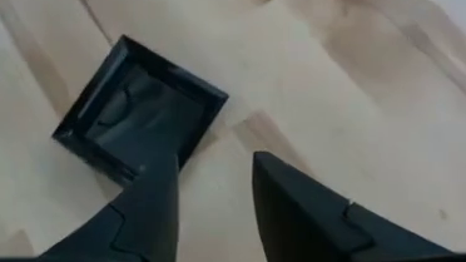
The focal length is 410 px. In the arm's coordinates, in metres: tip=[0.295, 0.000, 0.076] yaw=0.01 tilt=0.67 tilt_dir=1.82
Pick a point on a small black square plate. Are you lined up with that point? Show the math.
Small black square plate: pixel (144, 110)
Where the gripper would land if lowered vertically: (242, 194)
Gap right in the image ~ -0.046 m
Gap up in the image ~ 0.039 m
Image right, in the arm's axes = (cos(yaw), sin(yaw)) = (cos(0.01), sin(0.01)) = (1.000, 0.010)
Image up, in the arm's axes = (-sin(yaw), cos(yaw)) = (-0.010, 1.000)
Move = gap right * image right + gap up * image up = -0.046 * (1.000, 0.010) + 0.039 * (-0.010, 1.000) = (-0.046, 0.039) m
New position = tip + move = (0.295, 0.000) + (-0.046, 0.039) = (0.249, 0.039) m
Length of the move = sqrt((-0.046)**2 + 0.039**2) = 0.060 m
Lined up (within 0.02 m)? 0.060 >= 0.02, so no
